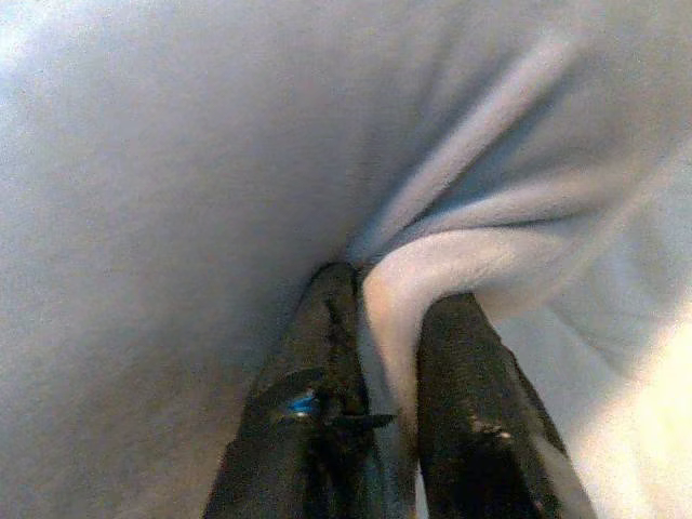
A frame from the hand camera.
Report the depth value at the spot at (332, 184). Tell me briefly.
Measured from the camera, the spot at (332, 184) is 8.4 centimetres away.
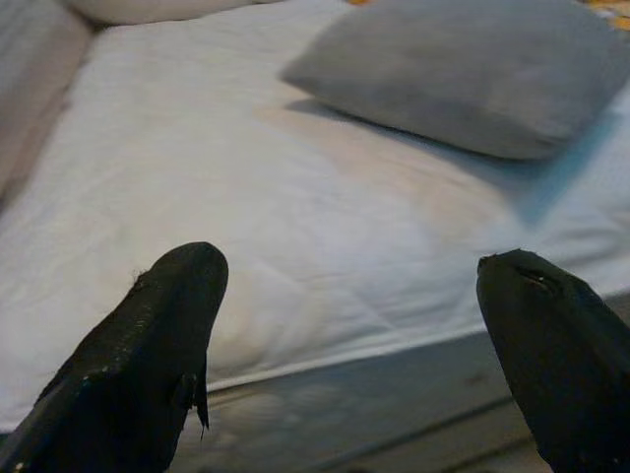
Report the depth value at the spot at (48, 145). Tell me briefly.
Measured from the camera, the spot at (48, 145) is 62.0 centimetres away.
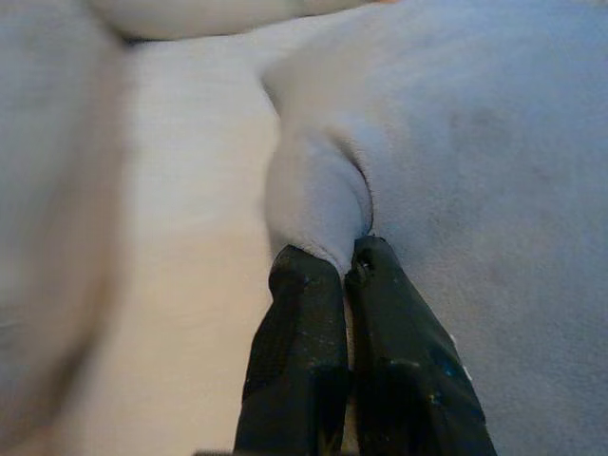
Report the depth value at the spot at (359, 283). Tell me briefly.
Measured from the camera, the spot at (359, 283) is 7.6 centimetres away.
